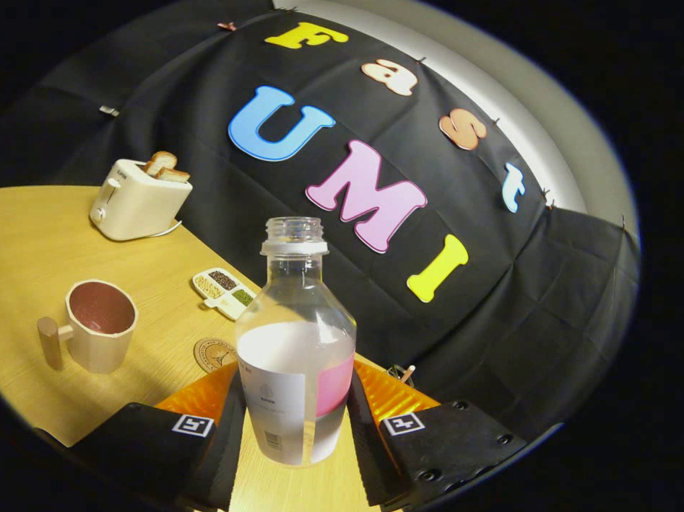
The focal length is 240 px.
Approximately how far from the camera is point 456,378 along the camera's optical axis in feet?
2.564

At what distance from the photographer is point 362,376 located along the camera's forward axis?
116mm

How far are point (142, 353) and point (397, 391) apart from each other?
0.951 ft

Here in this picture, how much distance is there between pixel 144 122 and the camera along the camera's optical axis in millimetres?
544

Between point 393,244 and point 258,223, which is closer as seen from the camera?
point 258,223

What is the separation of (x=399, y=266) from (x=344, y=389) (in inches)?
28.97

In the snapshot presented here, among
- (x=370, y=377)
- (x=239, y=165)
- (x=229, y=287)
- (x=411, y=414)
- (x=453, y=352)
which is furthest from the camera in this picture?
(x=453, y=352)

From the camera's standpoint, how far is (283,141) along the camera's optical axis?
67.5 centimetres

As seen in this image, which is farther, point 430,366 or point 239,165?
point 430,366

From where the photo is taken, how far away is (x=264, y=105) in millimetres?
636

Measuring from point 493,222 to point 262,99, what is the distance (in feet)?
3.421

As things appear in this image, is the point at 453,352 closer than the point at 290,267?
No

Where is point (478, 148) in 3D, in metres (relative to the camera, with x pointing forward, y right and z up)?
(0.794, 0.616, 0.528)

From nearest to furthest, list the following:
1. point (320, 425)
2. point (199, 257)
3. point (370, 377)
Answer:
point (320, 425)
point (370, 377)
point (199, 257)

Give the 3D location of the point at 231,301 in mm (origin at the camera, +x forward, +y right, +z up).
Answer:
(419, -214, -102)

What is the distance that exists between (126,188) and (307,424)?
1.584ft

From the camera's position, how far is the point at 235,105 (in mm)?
616

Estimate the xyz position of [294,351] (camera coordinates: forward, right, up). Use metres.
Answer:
(0.088, -0.018, -0.045)

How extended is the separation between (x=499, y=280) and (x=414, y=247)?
498 mm

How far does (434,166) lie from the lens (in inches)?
30.36

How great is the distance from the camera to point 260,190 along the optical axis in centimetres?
69.5

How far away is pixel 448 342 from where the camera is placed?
0.868 meters

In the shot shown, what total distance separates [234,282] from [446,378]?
0.917 m
